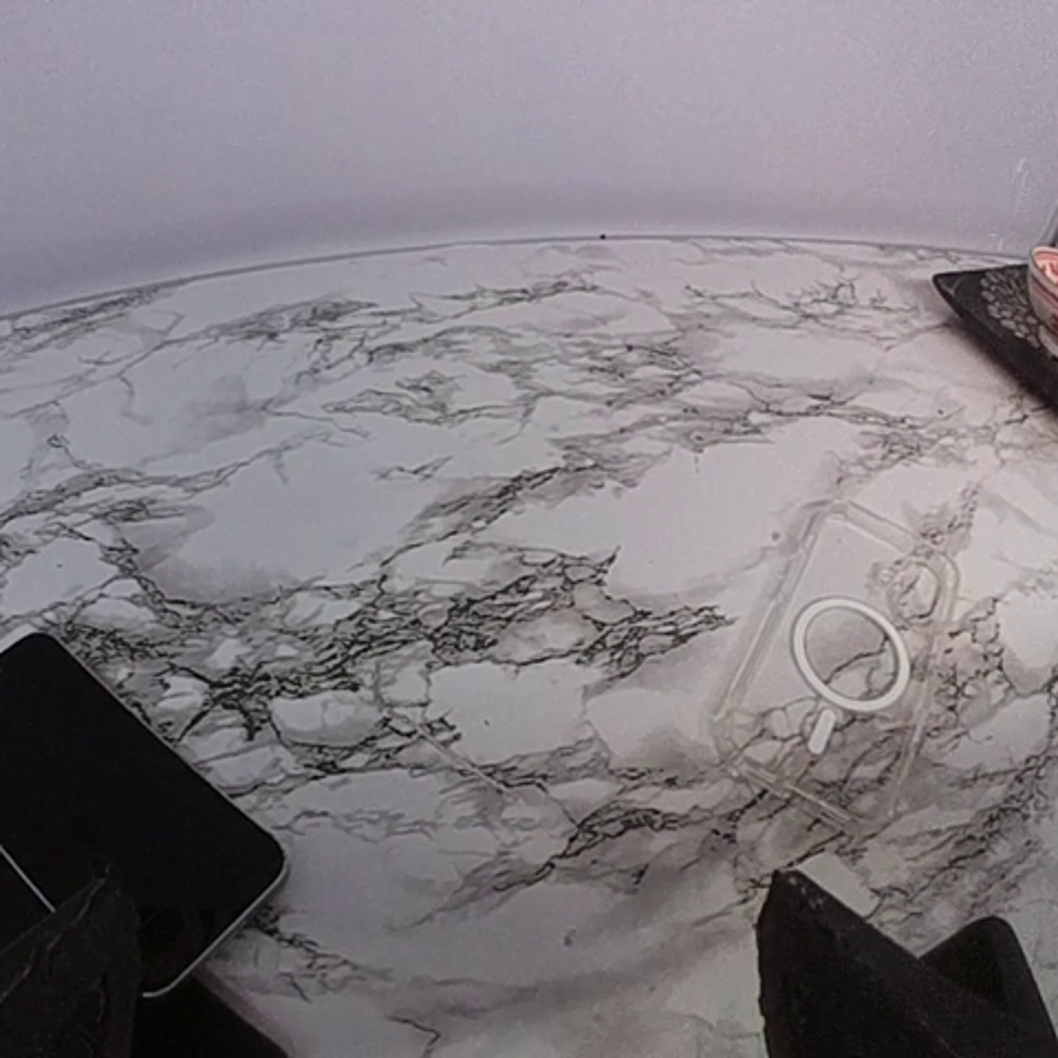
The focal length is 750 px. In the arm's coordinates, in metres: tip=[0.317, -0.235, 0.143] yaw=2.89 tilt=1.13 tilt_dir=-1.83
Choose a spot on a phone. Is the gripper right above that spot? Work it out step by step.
Phone: at (69, 783)
Going straight down, the gripper lands at: (439, 1007)
Gap right in the image ≈ -0.127 m
Gap up in the image ≈ 0.064 m
Image right, in the arm's axes = (cos(yaw), sin(yaw)) = (cos(2.89), sin(2.89)) = (-0.969, 0.249)
Image up, in the arm's axes = (-sin(yaw), cos(yaw)) = (-0.249, -0.969)
Move = gap right × image right + gap up × image up = -0.127 × (-0.969, 0.249) + 0.064 × (-0.249, -0.969) = (0.107, -0.094) m
Goal = tip + move = (0.317, -0.235) + (0.107, -0.094) = (0.424, -0.329) m
Length of the move = √(0.107² + (-0.094)²) = 0.142 m
Lined up (within 0.02 m)? 0.142 ≥ 0.02, so no
